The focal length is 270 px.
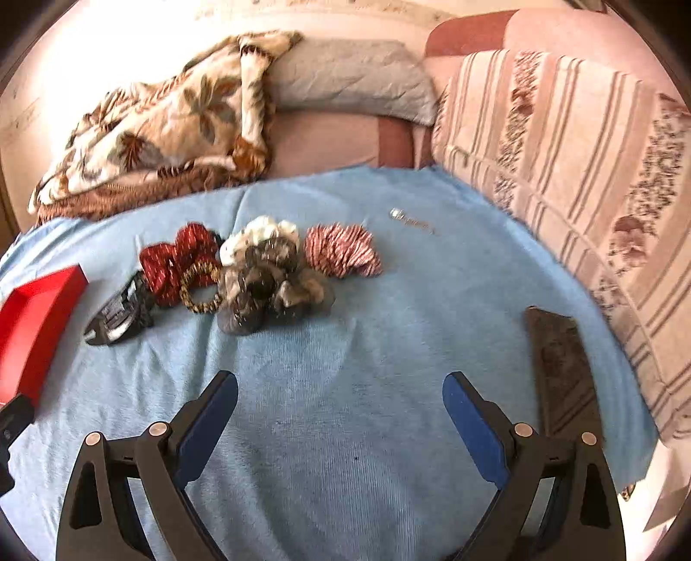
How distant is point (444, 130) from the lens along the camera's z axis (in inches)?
18.29

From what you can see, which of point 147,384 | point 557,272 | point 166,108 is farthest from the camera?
point 166,108

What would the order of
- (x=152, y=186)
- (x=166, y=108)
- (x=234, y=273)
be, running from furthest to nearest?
1. (x=152, y=186)
2. (x=166, y=108)
3. (x=234, y=273)

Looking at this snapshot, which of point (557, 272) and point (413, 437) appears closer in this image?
point (413, 437)

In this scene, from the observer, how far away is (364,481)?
5.32 inches

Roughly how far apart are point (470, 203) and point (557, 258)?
208 mm

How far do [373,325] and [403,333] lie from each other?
0.027 metres

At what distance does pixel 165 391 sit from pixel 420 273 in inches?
10.83

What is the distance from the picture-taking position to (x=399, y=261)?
296 mm

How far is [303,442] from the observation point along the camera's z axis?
154 mm

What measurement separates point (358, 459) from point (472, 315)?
171 mm

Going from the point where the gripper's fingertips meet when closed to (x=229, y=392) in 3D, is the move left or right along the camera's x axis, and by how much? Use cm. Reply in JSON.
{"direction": "left", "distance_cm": 4.7}

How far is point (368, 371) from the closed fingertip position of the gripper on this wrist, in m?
0.071

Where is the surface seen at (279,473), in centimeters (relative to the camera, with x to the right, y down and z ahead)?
(-3.8, 10.9, 13.7)

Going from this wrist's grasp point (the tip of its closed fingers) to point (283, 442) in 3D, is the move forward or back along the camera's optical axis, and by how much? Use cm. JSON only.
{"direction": "forward", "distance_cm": 2.4}

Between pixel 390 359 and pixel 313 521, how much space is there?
13.3 cm

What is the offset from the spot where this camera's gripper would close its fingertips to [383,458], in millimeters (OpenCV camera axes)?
(26, 65, 17)

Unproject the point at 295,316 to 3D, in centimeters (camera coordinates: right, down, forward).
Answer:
(-4.1, 1.6, 23.7)

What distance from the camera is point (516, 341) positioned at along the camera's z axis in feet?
0.694

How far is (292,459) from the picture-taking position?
14.4 cm

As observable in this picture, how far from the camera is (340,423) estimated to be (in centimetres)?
16.5

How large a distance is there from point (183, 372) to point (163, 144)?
46.9cm

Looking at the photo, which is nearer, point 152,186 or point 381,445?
point 381,445

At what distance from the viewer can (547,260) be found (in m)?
0.295

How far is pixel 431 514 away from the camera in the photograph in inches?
4.57

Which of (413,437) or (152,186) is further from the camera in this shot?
(152,186)

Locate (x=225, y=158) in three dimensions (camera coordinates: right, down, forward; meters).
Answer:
(-0.241, -0.293, 0.459)
